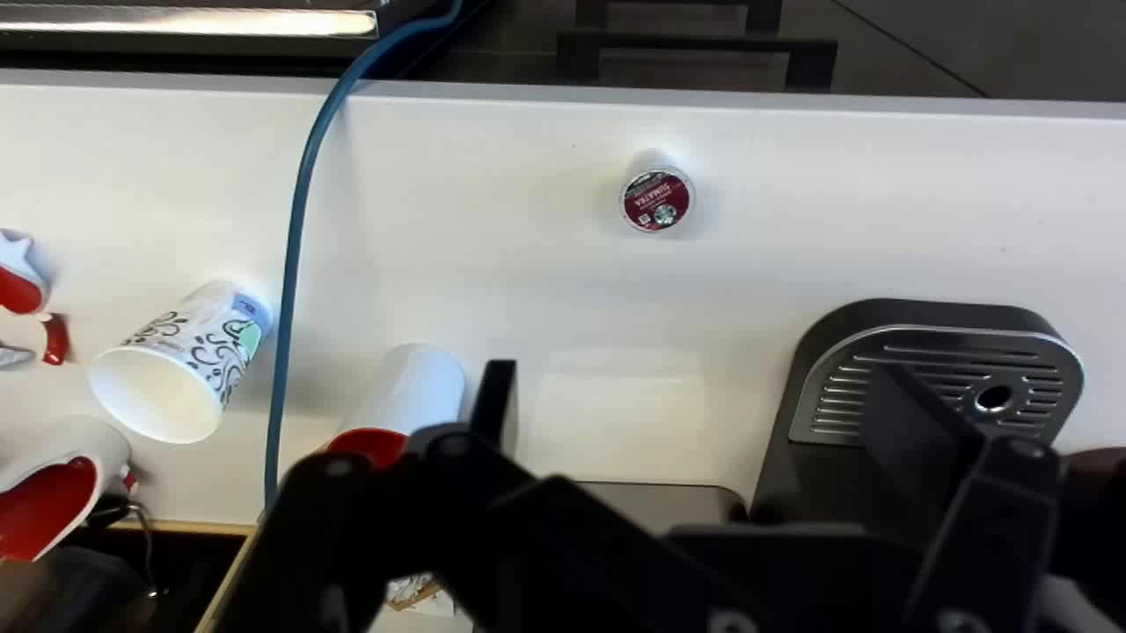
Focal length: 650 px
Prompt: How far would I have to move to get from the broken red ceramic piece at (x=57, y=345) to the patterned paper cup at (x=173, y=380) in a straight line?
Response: 20.1 cm

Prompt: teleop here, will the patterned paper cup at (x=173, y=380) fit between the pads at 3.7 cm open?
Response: no

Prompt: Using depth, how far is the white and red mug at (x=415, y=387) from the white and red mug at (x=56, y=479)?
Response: 38.5 cm

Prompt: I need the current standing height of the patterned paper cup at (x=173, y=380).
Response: 11.2 cm

